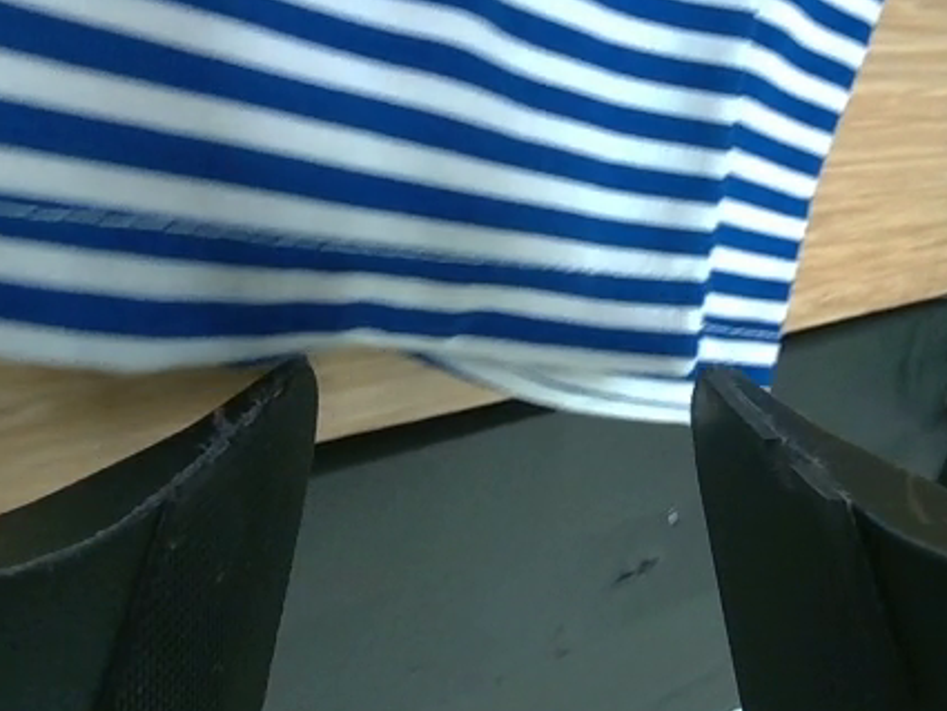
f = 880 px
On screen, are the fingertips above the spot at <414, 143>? No.
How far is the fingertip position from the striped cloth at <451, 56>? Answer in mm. 56 millimetres, roughly.
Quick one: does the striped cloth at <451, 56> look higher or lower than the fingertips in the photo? In the photo, the striped cloth at <451, 56> appears higher than the fingertips.
